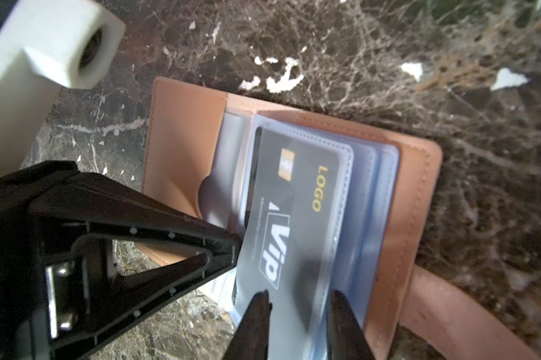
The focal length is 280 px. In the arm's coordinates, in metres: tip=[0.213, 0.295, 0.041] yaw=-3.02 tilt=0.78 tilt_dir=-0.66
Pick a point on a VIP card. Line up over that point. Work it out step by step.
VIP card: at (300, 192)
Going straight down, the gripper lands at: (304, 298)
Error right in the picture ≈ -0.003 m
Error up in the picture ≈ 0.036 m
Picture right, in the arm's axes = (cos(yaw), sin(yaw)) = (cos(-3.02), sin(-3.02)) = (-0.993, -0.121)
Picture up, in the arm's axes = (-sin(yaw), cos(yaw)) = (0.121, -0.993)
Move = error right × picture right + error up × picture up = -0.003 × (-0.993, -0.121) + 0.036 × (0.121, -0.993) = (0.007, -0.035) m
Goal = tip + move = (0.213, 0.295) + (0.007, -0.035) = (0.220, 0.260) m
Length of the move = √(0.007² + (-0.035)²) = 0.036 m
Lined up before the move (within 0.02 m)? 0.036 ≥ 0.02, so no
